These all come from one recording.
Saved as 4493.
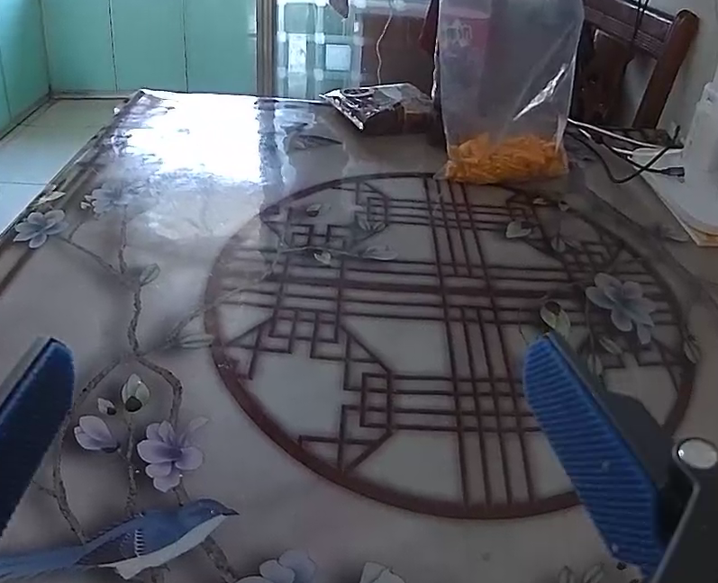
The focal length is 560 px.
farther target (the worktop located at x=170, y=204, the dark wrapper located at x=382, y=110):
dark wrapper
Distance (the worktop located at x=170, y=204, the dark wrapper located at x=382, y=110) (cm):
31
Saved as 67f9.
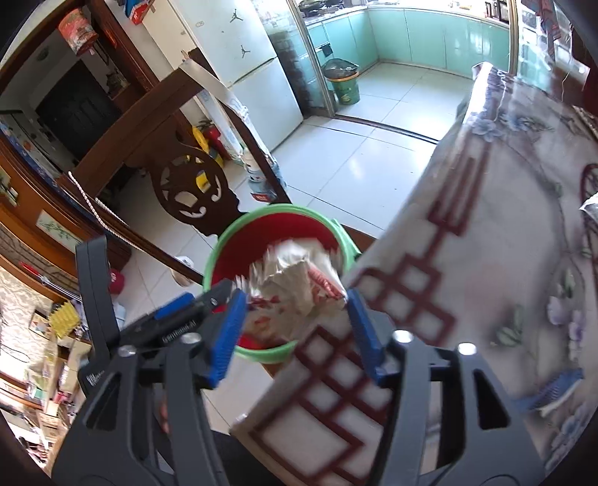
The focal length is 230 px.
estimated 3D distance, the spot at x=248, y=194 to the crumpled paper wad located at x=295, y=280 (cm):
141
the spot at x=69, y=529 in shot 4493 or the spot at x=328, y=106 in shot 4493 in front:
spot at x=69, y=529 in shot 4493
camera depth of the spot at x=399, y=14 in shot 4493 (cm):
115
